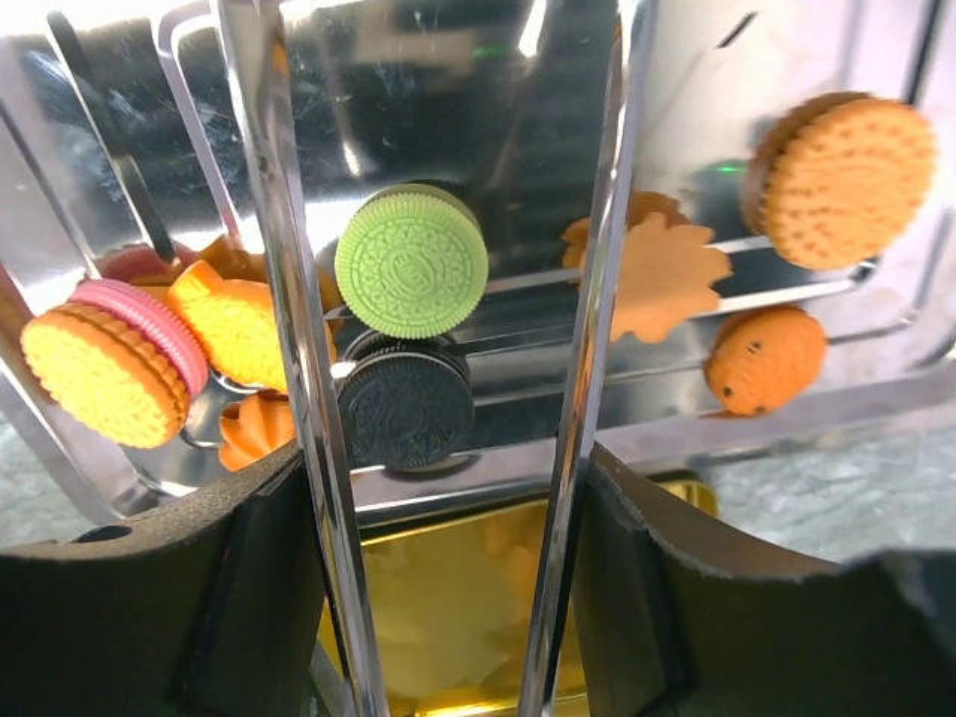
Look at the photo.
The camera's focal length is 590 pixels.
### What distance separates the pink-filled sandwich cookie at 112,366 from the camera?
15.5 cm

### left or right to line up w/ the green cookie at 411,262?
left

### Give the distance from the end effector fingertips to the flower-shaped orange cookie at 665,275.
7.9 cm

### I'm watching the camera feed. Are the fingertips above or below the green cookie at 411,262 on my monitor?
below

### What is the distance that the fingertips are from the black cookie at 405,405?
4.4 cm

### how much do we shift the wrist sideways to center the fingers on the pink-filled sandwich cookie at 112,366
9.1 cm to the left

